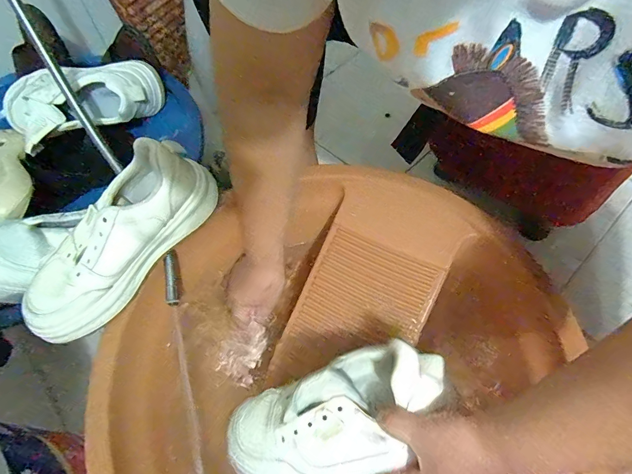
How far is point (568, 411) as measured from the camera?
0.24m

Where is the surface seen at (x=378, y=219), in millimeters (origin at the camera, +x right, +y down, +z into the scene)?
(81, -23, 478)

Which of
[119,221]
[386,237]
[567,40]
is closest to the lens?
[567,40]

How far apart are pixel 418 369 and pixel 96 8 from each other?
0.96 meters

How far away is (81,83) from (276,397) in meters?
0.51

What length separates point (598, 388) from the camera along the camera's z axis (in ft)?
0.76

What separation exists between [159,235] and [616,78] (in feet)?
1.26

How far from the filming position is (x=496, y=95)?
20.0 centimetres

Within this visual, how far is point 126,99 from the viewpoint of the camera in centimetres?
50.8

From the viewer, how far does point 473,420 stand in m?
0.30

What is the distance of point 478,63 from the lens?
7.27 inches

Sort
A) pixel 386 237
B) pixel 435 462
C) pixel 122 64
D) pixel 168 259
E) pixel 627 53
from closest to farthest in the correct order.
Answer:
pixel 627 53, pixel 435 462, pixel 168 259, pixel 386 237, pixel 122 64

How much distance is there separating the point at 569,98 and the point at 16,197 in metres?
0.63

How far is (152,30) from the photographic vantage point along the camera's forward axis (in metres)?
0.71

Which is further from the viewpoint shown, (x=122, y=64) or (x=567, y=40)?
(x=122, y=64)

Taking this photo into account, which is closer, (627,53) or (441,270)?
(627,53)

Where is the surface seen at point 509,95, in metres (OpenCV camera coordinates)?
(0.102, -0.074, 0.197)

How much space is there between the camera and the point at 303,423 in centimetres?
35.2

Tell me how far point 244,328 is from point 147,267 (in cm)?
15.1

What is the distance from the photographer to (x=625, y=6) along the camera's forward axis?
150mm

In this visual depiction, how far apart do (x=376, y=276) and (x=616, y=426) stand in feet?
0.89

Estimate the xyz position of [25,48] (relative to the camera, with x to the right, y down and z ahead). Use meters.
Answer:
(-0.503, -0.325, 0.612)

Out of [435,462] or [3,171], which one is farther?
[3,171]
